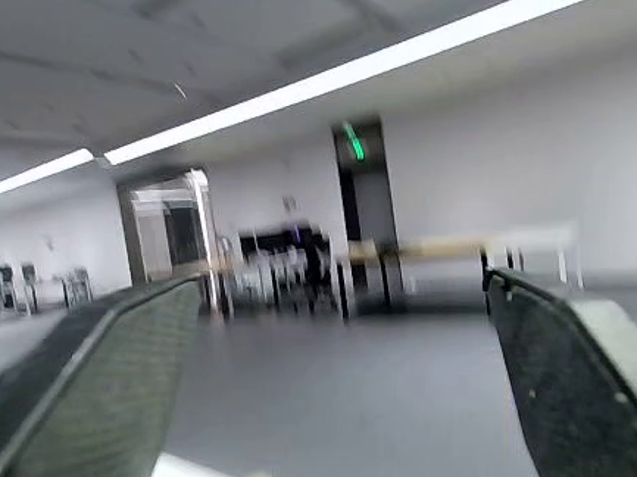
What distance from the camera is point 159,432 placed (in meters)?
0.084

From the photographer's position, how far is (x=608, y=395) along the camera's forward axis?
57mm

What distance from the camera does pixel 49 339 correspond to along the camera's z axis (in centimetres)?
7.1

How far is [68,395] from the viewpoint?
61 mm

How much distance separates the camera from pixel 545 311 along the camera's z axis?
0.071m

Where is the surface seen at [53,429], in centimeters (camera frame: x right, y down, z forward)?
(-3.3, 2.4, 5.9)

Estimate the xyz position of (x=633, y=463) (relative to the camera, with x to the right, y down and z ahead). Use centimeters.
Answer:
(3.9, 2.8, 5.3)

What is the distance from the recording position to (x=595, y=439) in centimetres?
6.0

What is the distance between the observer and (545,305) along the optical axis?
71mm

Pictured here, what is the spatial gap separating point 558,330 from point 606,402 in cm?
1.3

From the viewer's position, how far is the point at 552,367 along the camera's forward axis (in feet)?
0.227

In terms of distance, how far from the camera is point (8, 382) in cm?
6.3

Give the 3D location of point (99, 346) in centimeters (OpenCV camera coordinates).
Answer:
(-3.1, 1.5, 6.7)
